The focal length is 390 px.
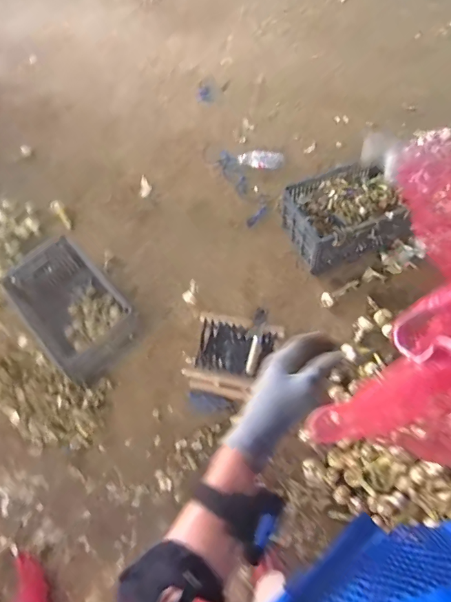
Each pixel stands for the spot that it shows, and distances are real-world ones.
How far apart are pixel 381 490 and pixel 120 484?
803 millimetres

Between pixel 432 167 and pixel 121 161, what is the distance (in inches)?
57.61

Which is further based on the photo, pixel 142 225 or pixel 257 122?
pixel 257 122

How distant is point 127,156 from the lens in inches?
79.42

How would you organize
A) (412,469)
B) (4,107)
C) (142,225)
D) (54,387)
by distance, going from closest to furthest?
(412,469) < (54,387) < (142,225) < (4,107)

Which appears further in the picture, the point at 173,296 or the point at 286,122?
the point at 286,122

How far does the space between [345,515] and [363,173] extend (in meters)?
1.252

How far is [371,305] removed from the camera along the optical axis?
4.949 feet

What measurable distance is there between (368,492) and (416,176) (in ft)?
4.079

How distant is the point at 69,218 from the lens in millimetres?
1774

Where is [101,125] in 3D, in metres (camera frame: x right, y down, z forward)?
(-0.623, -0.883, 1.964)

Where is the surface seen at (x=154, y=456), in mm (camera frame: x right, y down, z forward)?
(-237, 517, 1306)

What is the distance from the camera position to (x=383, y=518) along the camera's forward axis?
1138 millimetres

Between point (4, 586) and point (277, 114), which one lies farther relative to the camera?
point (277, 114)

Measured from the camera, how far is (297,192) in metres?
1.587

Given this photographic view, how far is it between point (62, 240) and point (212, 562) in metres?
1.397

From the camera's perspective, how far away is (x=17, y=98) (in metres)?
1.995

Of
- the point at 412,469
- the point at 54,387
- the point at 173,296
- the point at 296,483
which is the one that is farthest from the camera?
the point at 173,296

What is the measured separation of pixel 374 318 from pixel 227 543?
47.88 inches

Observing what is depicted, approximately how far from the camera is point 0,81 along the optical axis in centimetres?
221.2

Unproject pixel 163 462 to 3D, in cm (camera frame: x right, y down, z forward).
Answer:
(-20.5, 53.2, 129.3)

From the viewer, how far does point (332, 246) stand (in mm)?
1431

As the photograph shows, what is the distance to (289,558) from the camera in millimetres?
1126
